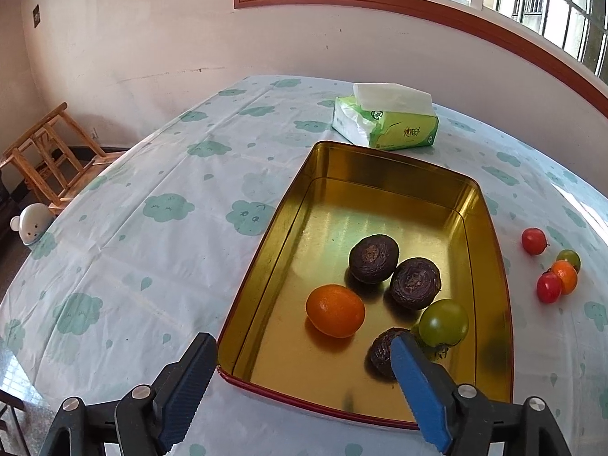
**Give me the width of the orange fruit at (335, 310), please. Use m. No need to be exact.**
0.04 m

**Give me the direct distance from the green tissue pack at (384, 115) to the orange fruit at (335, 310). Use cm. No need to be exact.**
27 cm

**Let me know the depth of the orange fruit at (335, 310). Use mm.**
167 mm

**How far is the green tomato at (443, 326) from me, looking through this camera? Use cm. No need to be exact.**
16 cm

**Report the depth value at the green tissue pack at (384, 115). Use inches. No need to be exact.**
12 in

